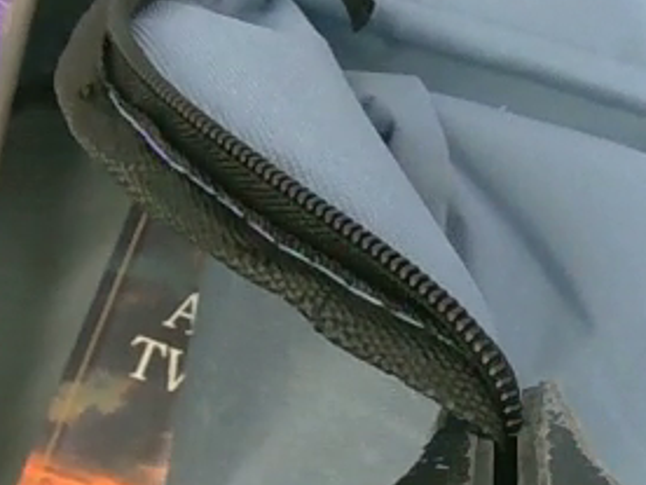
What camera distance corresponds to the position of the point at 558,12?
33.9 centimetres

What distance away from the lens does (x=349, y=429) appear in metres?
0.311

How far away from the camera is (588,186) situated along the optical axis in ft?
1.063

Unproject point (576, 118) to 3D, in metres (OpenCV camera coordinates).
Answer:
(0.085, -0.042, 0.332)

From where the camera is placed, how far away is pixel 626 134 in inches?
13.01

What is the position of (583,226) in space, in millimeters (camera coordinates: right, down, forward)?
(85, -6, 321)

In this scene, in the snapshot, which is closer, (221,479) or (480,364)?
(480,364)

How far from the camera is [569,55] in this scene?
0.332m

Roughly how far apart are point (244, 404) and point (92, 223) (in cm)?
8.0

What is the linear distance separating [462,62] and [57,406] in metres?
0.171

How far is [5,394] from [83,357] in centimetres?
2.9

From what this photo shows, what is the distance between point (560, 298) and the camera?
1.045ft

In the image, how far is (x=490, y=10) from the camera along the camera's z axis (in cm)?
33.9

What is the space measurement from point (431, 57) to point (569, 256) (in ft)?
0.264

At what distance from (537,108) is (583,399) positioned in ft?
0.321

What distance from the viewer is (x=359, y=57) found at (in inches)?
13.45

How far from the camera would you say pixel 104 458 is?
338 millimetres

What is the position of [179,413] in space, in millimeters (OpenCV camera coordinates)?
(-43, 54, 330)

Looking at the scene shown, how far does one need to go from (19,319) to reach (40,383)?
2.2cm
